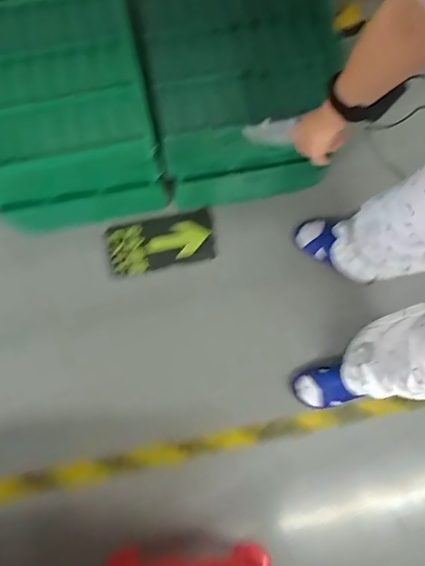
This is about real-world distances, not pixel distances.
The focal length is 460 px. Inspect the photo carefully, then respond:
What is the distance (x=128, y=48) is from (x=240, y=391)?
2.560 ft

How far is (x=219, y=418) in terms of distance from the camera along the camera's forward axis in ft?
3.56

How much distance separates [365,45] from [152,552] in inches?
39.20

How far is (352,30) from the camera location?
3.981 feet

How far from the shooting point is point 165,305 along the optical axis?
1121 millimetres

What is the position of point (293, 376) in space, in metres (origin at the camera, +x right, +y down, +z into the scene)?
(0.187, 0.213, 1.075)

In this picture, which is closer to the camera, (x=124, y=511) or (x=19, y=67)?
(x=19, y=67)

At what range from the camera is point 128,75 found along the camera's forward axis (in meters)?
0.85

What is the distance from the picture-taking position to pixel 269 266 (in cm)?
112.3

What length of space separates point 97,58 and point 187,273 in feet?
1.68

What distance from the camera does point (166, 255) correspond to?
1127 mm

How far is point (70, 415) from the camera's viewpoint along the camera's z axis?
1.07 meters

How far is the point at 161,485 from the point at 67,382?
1.025 feet

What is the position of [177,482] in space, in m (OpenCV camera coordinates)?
(-0.077, 0.442, 1.063)

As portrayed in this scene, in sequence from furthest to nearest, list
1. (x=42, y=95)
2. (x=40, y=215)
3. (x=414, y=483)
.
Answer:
(x=414, y=483), (x=40, y=215), (x=42, y=95)

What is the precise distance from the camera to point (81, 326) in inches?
42.70

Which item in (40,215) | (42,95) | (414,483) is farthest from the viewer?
(414,483)

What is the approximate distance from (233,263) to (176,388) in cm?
32.7

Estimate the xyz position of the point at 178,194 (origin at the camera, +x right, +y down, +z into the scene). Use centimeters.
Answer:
(-7.7, -20.2, 102.9)

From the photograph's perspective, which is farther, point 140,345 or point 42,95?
point 140,345

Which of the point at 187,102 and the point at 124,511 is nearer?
the point at 187,102

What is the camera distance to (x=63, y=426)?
41.69 inches

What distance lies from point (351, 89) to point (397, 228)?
0.33 meters
